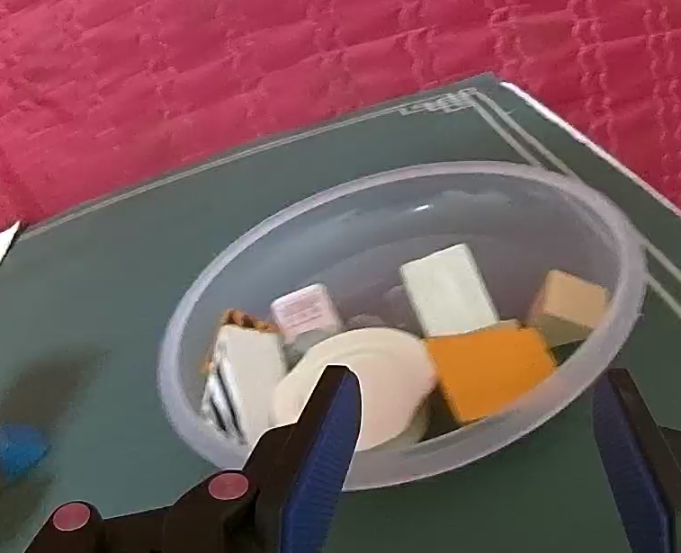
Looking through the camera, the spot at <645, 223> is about 0.277 meters away.
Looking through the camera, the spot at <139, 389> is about 0.298 meters away.
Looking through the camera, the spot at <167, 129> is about 0.629 meters away.
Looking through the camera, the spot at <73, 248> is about 0.535 meters away.
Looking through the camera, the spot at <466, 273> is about 0.228 meters away.
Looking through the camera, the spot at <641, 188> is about 0.306 meters away.
